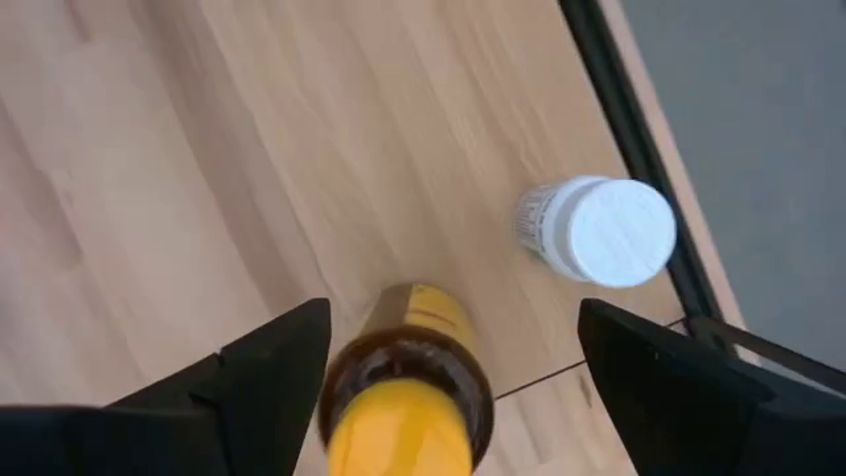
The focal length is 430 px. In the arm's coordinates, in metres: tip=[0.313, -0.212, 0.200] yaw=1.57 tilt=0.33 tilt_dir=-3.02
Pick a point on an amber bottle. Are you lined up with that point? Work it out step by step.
Amber bottle: at (406, 396)
Going straight down, the gripper lands at: (447, 264)
Error right in the picture: about -0.015 m
Error up in the picture: about -0.026 m
Picture right, in the arm's axes = (cos(yaw), sin(yaw)) = (cos(1.57), sin(1.57)) = (0.001, 1.000)
Picture up, in the arm's axes = (-sin(yaw), cos(yaw)) = (-1.000, 0.001)
Move = error right * picture right + error up * picture up = -0.015 * (0.001, 1.000) + (-0.026) * (-1.000, 0.001) = (0.026, -0.015) m
New position = tip + move = (0.313, -0.212) + (0.026, -0.015) = (0.339, -0.227) m
Length of the move = sqrt(0.026^2 + (-0.015)^2) = 0.030 m
Lined up (within 0.02 m)? 0.030 >= 0.02, so no
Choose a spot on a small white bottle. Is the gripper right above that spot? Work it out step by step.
Small white bottle: at (602, 232)
Going straight down, the gripper lands at: (447, 264)
Error right in the picture: about 0.058 m
Error up in the picture: about 0.021 m
Picture right, in the arm's axes = (cos(yaw), sin(yaw)) = (cos(1.57), sin(1.57)) = (0.001, 1.000)
Picture up, in the arm's axes = (-sin(yaw), cos(yaw)) = (-1.000, 0.001)
Move = error right * picture right + error up * picture up = 0.058 * (0.001, 1.000) + 0.021 * (-1.000, 0.001) = (-0.021, 0.058) m
New position = tip + move = (0.313, -0.212) + (-0.021, 0.058) = (0.292, -0.154) m
Length of the move = sqrt((-0.021)^2 + 0.058^2) = 0.062 m
Lined up (within 0.02 m)? 0.062 >= 0.02, so no
